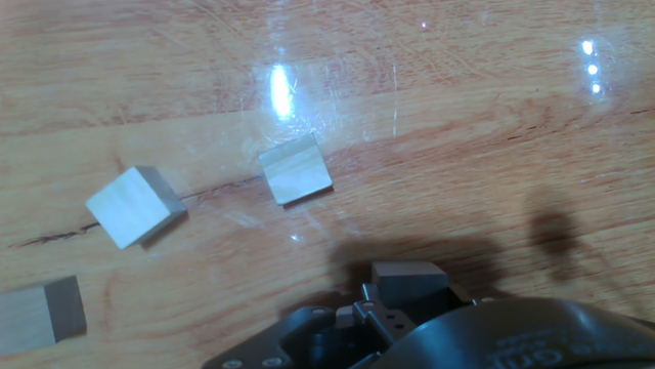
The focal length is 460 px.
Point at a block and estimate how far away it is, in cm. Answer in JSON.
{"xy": [137, 204], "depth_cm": 22.7}
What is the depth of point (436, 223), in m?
0.262
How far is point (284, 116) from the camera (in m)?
0.258
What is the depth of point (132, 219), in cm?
22.7
